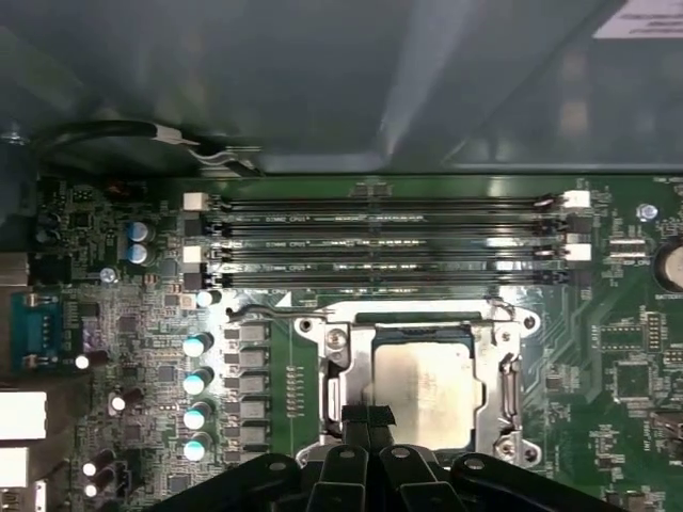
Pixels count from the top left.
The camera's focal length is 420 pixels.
How far is the cpu located at [429, 382] from me, looking through this camera?
a. 8.9 cm
b. 32.8 cm
c. 17.1 cm
Answer: c
What is the depth value of the socket located at [339, 368]?
a. 8.8 cm
b. 17.5 cm
Answer: b
Out of the spot at pixel [653, 170] and the spot at pixel [95, 163], which one is the farther away?
a. the spot at pixel [653, 170]
b. the spot at pixel [95, 163]
Answer: a
